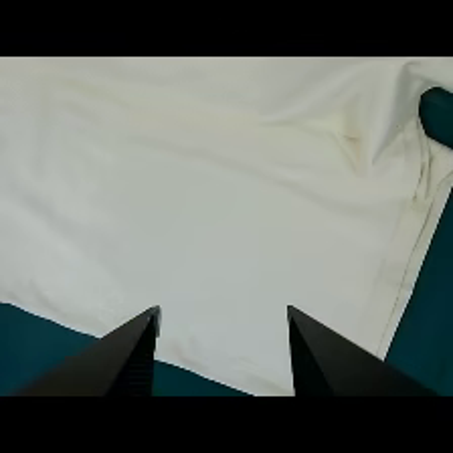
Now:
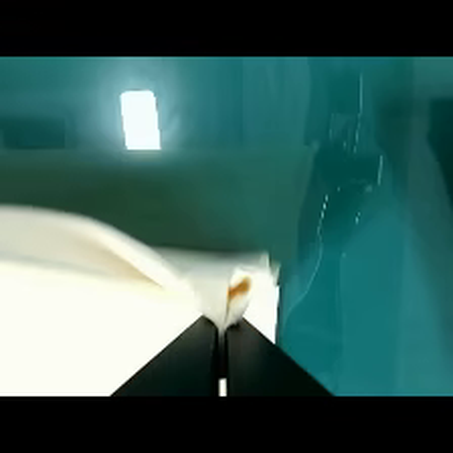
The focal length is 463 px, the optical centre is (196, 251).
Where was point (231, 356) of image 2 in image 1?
on the gripper
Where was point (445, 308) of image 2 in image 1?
out of view
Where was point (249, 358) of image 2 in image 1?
on the gripper
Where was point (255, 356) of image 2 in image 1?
on the gripper
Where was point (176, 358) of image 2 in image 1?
on the gripper
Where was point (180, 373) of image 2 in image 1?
on the gripper
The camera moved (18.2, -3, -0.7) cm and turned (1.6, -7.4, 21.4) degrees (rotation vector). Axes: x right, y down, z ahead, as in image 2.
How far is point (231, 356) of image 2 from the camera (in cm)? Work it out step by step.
Match in image 1: it moves with the camera, so can't triangulate
Estimated depth ≈ 12.9 cm
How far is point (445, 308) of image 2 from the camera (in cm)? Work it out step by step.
Match in image 1: out of view, so can't triangulate
Estimated depth ≈ 35.3 cm
